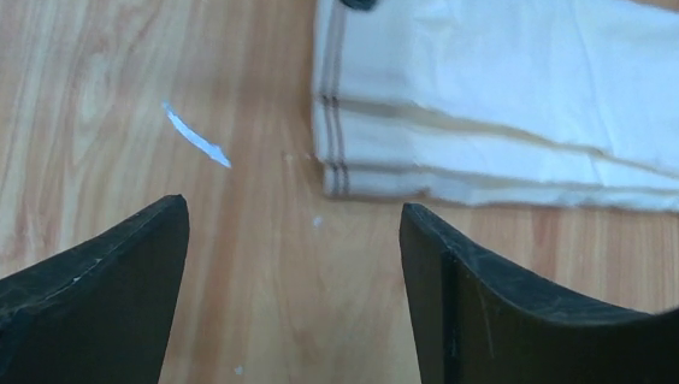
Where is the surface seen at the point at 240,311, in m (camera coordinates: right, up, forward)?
(-0.036, -0.043, 0.190)

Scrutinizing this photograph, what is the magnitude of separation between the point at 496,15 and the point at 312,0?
0.247ft

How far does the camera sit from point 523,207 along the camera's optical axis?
23.0 centimetres

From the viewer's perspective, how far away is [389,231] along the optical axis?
0.210 metres

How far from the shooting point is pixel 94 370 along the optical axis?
89mm

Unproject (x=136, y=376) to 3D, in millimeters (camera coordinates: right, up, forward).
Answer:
(-43, -39, 109)

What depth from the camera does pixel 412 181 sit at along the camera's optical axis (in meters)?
0.194

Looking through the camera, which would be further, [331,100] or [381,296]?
[381,296]

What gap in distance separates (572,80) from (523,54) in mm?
26

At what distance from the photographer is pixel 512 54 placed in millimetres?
211

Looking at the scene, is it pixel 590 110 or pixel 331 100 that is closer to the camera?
pixel 331 100

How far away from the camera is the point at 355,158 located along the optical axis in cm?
18.1

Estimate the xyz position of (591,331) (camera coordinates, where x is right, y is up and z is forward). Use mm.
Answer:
(22, -12, 47)

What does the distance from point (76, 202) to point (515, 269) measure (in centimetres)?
14.3

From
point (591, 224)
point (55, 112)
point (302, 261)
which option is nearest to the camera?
point (55, 112)

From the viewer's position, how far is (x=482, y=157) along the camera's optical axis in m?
0.198

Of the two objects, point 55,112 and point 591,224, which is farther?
point 591,224

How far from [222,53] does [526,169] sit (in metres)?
0.126

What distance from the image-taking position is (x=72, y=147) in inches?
6.75

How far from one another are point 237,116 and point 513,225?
5.00 inches

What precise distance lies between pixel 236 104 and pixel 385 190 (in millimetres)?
65

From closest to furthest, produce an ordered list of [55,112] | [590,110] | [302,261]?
[55,112], [302,261], [590,110]

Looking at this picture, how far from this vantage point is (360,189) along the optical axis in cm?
19.3
